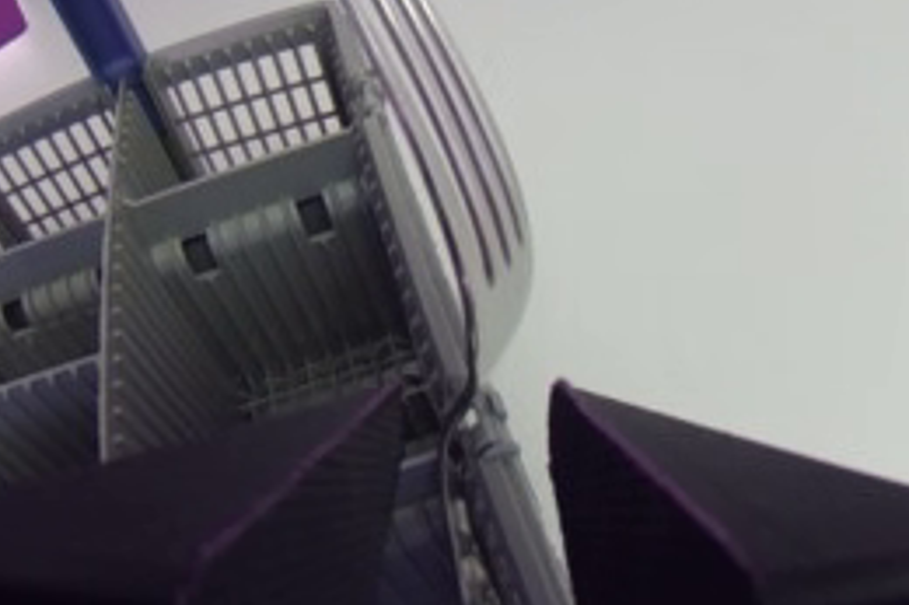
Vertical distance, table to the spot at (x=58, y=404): 8.1 cm.
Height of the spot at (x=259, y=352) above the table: 3.2 cm.
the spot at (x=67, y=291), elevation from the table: 8.2 cm.
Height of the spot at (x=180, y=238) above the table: 8.8 cm.
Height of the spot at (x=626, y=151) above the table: 0.0 cm.
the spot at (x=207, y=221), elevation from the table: 8.9 cm.
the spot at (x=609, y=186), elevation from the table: 0.0 cm.
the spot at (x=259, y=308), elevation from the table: 5.0 cm.
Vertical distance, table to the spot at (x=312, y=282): 5.4 cm.
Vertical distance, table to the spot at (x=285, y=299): 5.0 cm.
